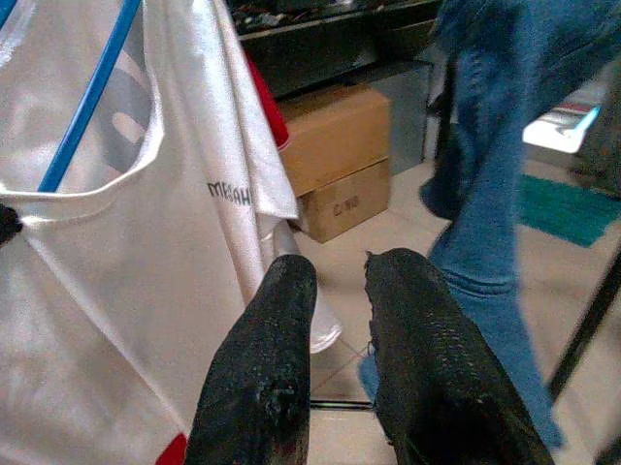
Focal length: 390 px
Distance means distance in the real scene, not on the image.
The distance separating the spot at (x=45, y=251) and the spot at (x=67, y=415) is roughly 13.9 centimetres.
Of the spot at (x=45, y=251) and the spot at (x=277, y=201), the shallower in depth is the spot at (x=45, y=251).
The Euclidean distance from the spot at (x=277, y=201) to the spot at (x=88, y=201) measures 19.6 centimetres.
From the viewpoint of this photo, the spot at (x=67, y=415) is 27.6 centimetres away.
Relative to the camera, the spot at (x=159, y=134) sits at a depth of 25.6 centimetres.
